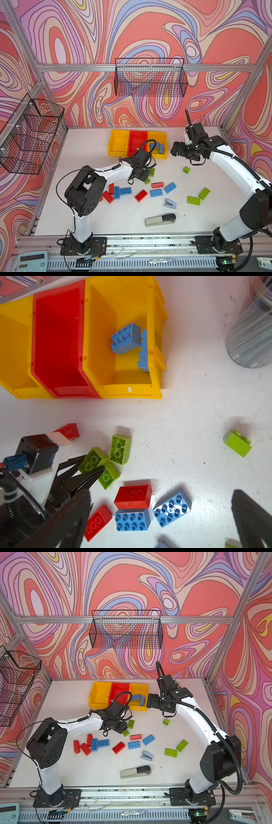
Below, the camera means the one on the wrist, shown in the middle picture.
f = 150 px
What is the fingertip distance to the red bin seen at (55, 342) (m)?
0.366 m
